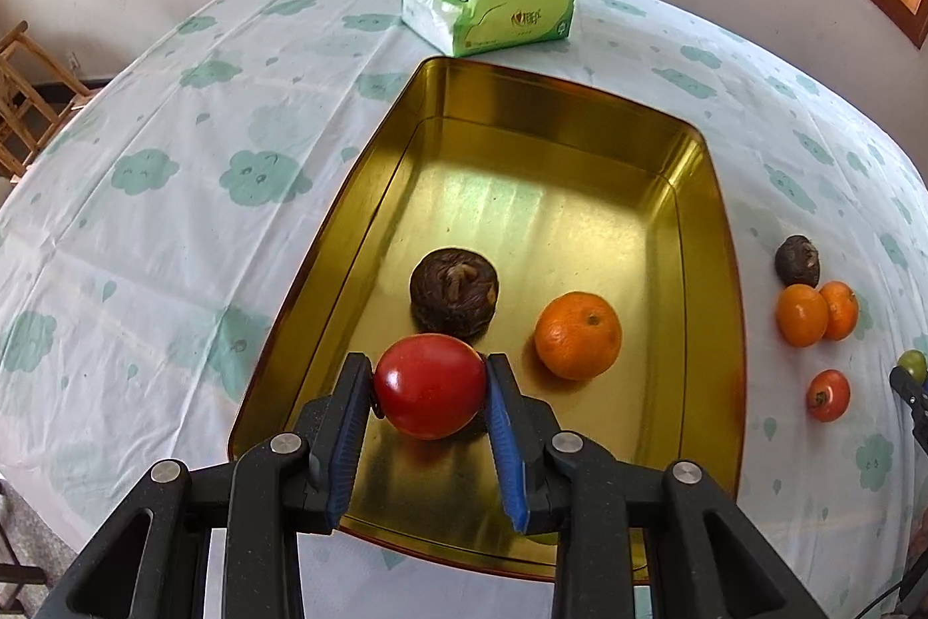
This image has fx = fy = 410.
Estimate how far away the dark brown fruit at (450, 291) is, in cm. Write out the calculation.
Physical size ≈ 3.8 cm
Endpoints: (409, 283), (497, 302)
Apparent size = √((497 - 409)² + (302 - 283)²) = 90 px
Distance = focal length · physical size / apparent size = 410 · 3.8 / 90 = 17.3 cm
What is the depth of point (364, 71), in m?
0.298
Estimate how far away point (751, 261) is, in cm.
21.0
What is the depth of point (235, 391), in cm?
16.7
